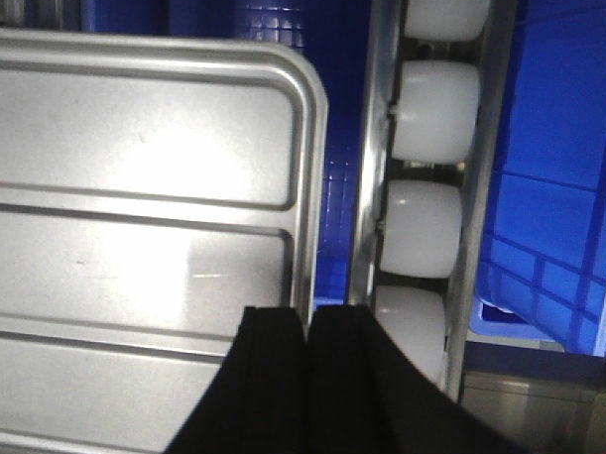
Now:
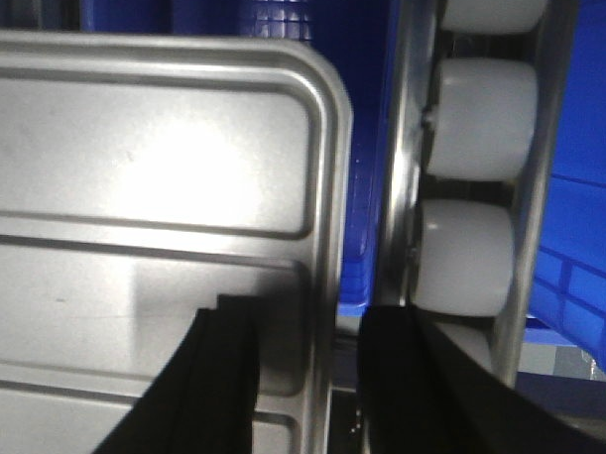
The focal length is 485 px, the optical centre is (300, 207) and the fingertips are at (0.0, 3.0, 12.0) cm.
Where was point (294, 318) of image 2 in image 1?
[278, 279]
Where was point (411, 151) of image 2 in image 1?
[378, 137]
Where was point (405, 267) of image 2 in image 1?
[374, 237]
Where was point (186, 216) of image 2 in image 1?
[190, 194]
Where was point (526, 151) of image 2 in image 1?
[471, 138]
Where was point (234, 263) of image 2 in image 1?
[229, 230]
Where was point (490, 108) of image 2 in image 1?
[441, 101]
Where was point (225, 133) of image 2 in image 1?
[223, 120]
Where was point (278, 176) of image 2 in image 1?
[267, 157]
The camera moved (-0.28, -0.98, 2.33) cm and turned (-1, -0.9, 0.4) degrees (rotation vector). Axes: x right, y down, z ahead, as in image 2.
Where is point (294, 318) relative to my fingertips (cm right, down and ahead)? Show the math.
Same point in image 1: (278, 279)
Lens distortion: small
Without the rotation = (278, 279) rotated by (1, 0.9, -0.4) degrees = (286, 270)
Disparity in y = 270 - 318 = -48 px
Pixels from centre = 270 - 207 = 63 px
Depth = (focal length * move down - pixels from centre * move ahead) / disparity = (485 * (-0.98) - 63 * 2.33) / (-48) = (-475.3 - 146.79) / (-48) = -622.09 / (-48) = 13.0 cm
Right of the camera = (x - centre x) * depth / focal length = (294 - 300) * 13.0 / 485 = -0.2 cm
Down from the camera = (y - centre y) * depth / focal length = (318 - 207) * 13.0 / 485 = 3.0 cm
From the fingertips = (right, down, depth) - fingertips = (-0.2, 3.0, 13.0) - (0.0, 3.0, 12.0) = (-0.2, 0.0, 1.0) cm
Would the fingertips close on that exact spot? maybe
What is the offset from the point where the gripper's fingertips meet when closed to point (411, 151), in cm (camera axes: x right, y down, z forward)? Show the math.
Same point in image 1: (378, 137)
Lens distortion: small
Without the rotation = (378, 137) rotated by (1, 0.9, -0.4) degrees = (386, 128)
Disparity in x = 386 - 411 = -25 px
Pixels from centre = 386 - 300 = 86 px
Depth = (focal length * move right - pixels from centre * move ahead) / disparity = (485 * (-0.28) - 86 * 2.33) / (-25) = (-135.8 - 200.38) / (-25) = -336.18 / (-25) = 13.4 cm
Right of the camera = (x - centre x) * depth / focal length = (411 - 300) * 13.4 / 485 = 3.1 cm
Down from the camera = (y - centre y) * depth / focal length = (151 - 207) * 13.4 / 485 = -1.5 cm
From the fingertips = (right, down, depth) - fingertips = (3.1, -1.5, 13.4) - (0.0, 3.0, 12.0) = (3.1, -4.5, 1.4) cm
Would the fingertips close on that exact spot? no
